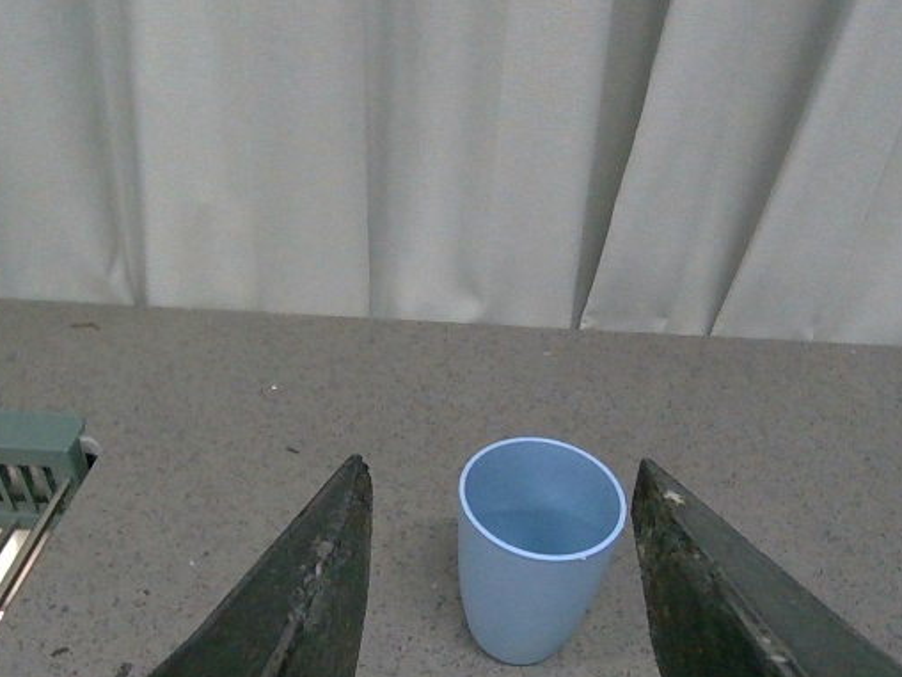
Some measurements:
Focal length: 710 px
Input: I'm curious how long the blue cup at [537, 571] is. (in cm)
Output: 11.5 centimeters
Input: Give the depth of the blue cup at [537, 571] relative to the camera. (in cm)
Output: 30.9 centimeters
Input: How wide is the blue cup at [537, 571] where the fingers would close on it, in cm?
Output: 7.3 centimeters
